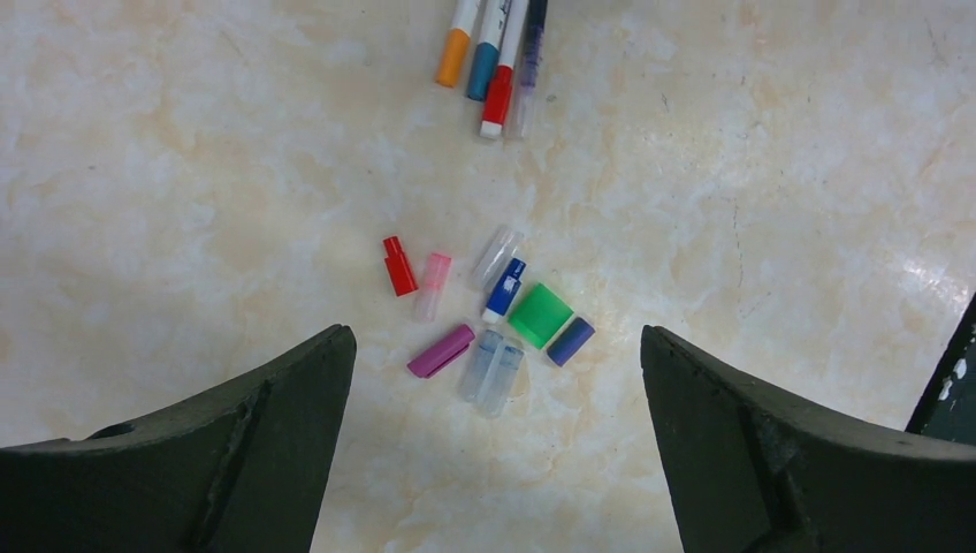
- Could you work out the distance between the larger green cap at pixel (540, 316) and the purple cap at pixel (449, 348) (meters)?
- about 0.056 meters
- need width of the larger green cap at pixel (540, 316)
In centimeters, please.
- about 3.0 centimeters
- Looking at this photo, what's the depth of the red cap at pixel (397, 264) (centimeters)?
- about 28.2 centimeters
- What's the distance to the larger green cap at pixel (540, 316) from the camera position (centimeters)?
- about 28.5 centimeters
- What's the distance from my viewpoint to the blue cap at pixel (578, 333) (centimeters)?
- about 29.1 centimeters
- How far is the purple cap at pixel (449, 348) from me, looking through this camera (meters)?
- about 0.288 meters
